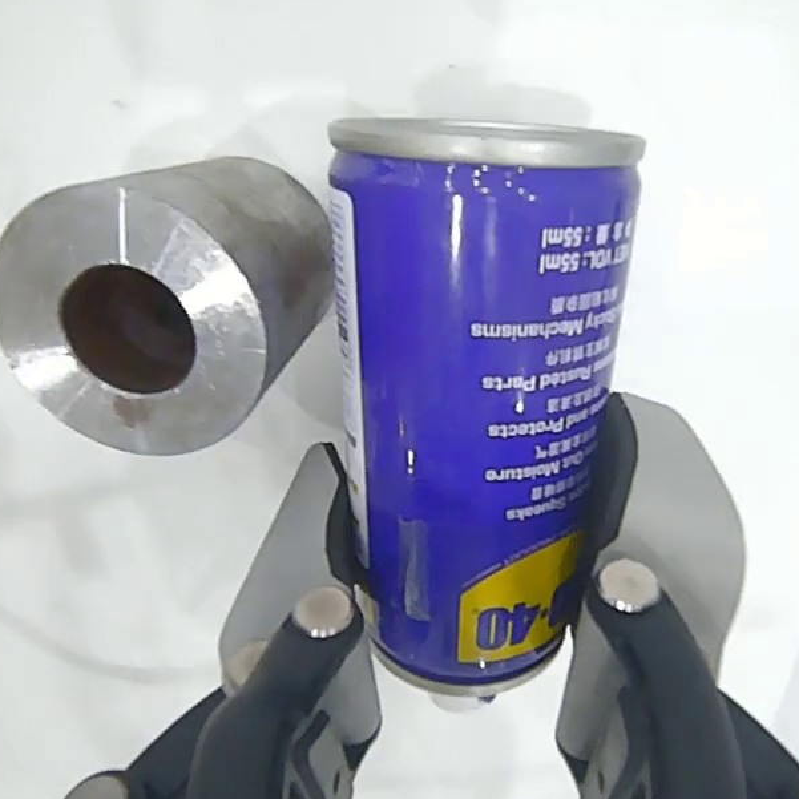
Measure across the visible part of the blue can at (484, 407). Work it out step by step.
Real size ≈ 3.9 cm
Edges: (344, 400), (600, 414)
Apparent size = √((600 - 344)² + (414 - 400)²) = 256 px
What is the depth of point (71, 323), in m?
0.09
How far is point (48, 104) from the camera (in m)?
0.12
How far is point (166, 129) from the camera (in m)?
0.12
